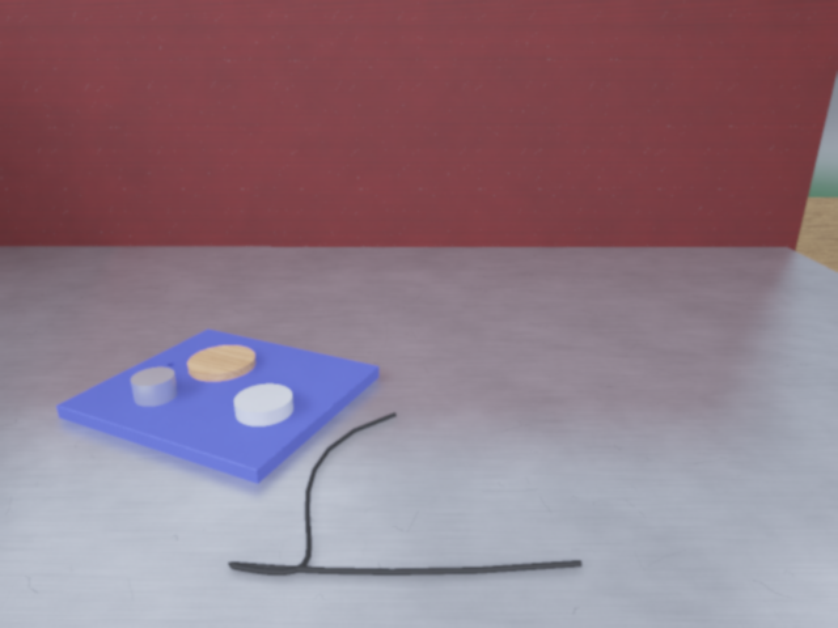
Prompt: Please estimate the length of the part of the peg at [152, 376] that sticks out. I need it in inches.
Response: 0.6

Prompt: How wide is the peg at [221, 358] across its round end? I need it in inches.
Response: 1.9

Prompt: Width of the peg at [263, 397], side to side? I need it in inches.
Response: 1.5

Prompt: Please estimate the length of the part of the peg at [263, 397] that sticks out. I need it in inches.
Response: 0.4

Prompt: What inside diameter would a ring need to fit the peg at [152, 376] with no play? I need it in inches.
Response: 1.1

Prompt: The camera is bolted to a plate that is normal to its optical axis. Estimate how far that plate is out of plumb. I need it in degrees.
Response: 22

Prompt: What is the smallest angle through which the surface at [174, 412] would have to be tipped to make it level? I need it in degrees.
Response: 0

